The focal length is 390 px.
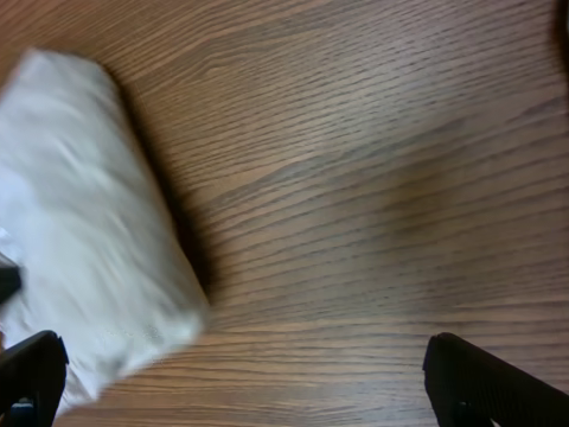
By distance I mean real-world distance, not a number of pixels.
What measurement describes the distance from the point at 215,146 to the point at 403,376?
0.218 m

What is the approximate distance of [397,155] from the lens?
10.19 inches

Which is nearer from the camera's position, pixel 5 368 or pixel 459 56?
pixel 5 368

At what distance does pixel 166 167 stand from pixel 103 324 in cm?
12.8

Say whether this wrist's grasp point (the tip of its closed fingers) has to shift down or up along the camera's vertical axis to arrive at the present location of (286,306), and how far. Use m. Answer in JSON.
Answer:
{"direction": "down", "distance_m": 0.038}

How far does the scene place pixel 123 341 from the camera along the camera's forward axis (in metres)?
0.265

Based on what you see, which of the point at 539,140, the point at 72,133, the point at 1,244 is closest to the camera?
the point at 539,140

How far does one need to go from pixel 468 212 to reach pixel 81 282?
10.57 inches

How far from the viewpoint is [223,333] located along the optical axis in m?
0.320

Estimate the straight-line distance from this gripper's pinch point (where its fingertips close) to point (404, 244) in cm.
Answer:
19.7

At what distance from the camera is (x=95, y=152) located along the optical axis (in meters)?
0.263

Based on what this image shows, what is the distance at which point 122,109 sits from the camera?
286mm

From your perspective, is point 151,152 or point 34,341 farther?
point 151,152

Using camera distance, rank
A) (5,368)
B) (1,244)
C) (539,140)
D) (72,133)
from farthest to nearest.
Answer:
(1,244) > (72,133) > (539,140) > (5,368)

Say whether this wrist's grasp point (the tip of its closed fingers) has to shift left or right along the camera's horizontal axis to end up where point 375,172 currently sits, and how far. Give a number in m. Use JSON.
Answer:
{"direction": "right", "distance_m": 0.070}

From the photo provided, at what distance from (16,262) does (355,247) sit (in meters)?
0.264

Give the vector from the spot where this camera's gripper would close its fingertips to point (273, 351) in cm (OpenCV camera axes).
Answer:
(0.1, 7.7, 21.7)

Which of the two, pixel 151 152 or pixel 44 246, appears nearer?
pixel 44 246

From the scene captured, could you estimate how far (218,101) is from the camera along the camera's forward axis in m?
0.281

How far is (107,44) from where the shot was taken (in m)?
0.294

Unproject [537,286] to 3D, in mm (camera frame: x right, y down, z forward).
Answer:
(155, 45, 254)

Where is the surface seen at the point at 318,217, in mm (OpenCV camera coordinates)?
(23, 3, 280)

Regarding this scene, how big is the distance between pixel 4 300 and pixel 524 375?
1.145ft

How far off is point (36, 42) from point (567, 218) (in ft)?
1.365

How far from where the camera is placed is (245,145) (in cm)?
28.3

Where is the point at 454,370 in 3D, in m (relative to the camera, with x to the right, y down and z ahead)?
(0.036, 0.034, 0.086)

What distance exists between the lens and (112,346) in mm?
267
